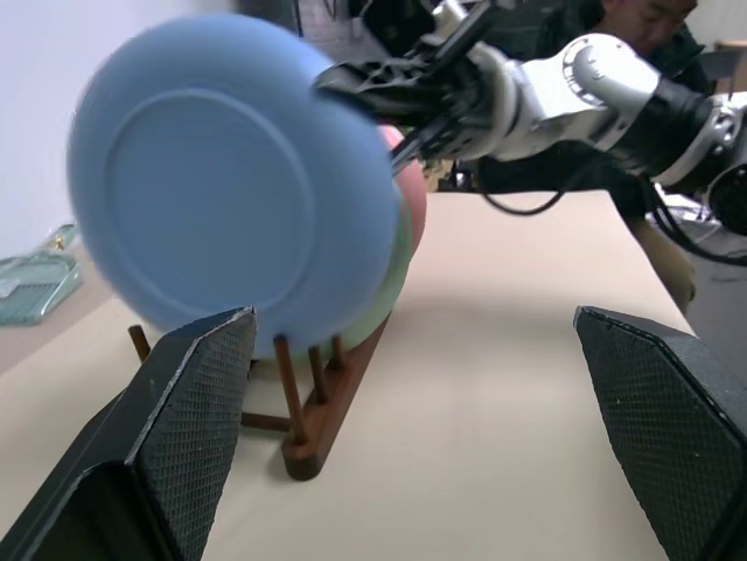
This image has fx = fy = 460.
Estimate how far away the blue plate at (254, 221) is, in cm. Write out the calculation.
True span ≈ 16.8 cm
Edge pixels: (129, 42), (333, 333)
Span in the image = √((333 - 129)² + (333 - 42)²) = 355 px
Distance from the camera = focal length · true span / span in the image = 460 · 16.8 / 355 = 21.8 cm
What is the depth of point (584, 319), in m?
0.10
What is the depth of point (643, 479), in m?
0.08
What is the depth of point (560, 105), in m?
0.29
